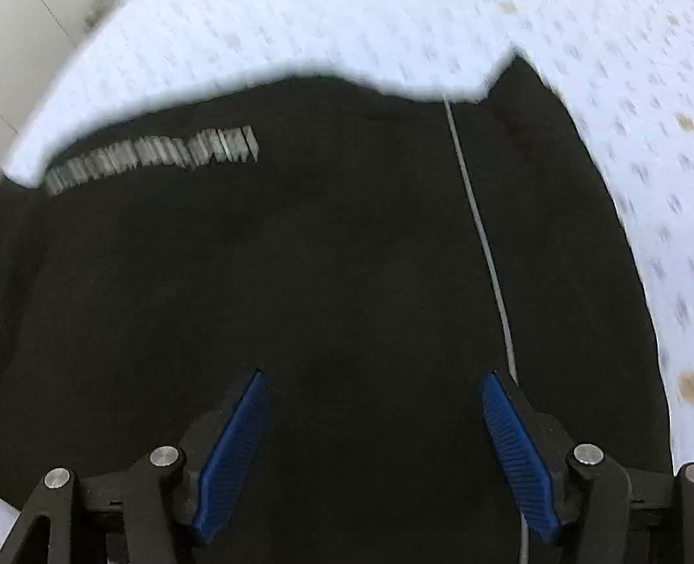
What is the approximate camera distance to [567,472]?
2.60 inches

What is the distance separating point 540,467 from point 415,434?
73mm

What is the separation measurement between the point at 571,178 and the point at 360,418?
0.154m

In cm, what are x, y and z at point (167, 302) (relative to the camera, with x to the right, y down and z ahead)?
(-8.3, 1.0, 17.3)

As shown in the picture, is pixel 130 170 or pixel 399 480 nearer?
pixel 399 480

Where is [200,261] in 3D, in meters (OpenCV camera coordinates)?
(-0.070, -0.009, 0.183)

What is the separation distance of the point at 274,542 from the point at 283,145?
0.615 ft

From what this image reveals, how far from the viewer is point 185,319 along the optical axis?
17.0 cm

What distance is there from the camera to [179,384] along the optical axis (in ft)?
0.511

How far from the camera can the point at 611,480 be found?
0.059m

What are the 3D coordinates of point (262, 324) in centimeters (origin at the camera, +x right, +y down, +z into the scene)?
(-3.6, 1.8, 16.6)

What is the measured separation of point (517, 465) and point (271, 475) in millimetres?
91

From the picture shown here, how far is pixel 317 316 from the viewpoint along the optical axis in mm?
166

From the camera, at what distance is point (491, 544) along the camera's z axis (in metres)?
0.113

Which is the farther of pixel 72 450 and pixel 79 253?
pixel 79 253

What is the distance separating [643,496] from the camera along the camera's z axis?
0.057 metres

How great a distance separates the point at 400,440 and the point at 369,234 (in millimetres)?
92

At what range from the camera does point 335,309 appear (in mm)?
166

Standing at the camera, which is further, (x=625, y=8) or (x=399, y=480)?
(x=625, y=8)

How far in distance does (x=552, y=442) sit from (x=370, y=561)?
0.275 feet

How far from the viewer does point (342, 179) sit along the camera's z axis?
0.199 metres
